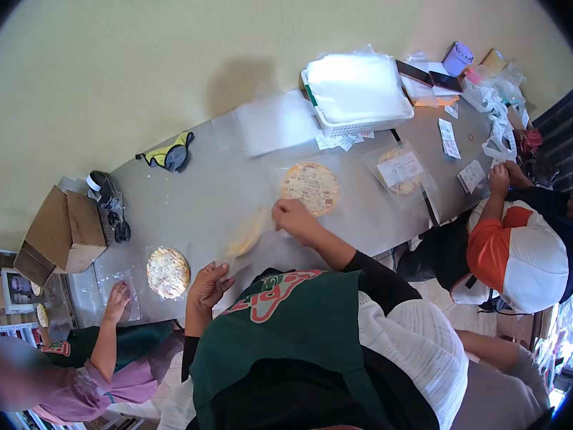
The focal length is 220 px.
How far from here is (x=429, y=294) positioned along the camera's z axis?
118.7cm

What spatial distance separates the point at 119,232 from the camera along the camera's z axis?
616 millimetres

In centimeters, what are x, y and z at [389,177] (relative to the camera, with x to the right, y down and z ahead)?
(30.2, -11.1, 58.8)

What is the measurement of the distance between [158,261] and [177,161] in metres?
0.320

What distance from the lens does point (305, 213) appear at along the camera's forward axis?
1.353 feet

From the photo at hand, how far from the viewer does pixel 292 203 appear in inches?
16.62

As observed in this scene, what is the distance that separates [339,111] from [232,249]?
45.6 cm

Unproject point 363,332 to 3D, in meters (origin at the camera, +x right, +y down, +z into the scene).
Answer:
(0.088, 0.133, 0.213)

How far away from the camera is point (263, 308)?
0.260 m

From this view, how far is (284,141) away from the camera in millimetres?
638

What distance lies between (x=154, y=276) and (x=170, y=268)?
0.233ft

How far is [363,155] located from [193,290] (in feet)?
1.928

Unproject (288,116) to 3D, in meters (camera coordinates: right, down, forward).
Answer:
(0.010, -0.314, 0.650)

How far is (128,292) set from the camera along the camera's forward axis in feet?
1.866

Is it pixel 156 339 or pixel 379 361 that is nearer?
pixel 379 361

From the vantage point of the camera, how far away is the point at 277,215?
0.415 metres

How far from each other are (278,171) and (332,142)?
0.195 meters

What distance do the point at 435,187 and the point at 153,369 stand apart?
118.1cm

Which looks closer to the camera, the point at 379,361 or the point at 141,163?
the point at 379,361

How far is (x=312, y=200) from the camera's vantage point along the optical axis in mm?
565
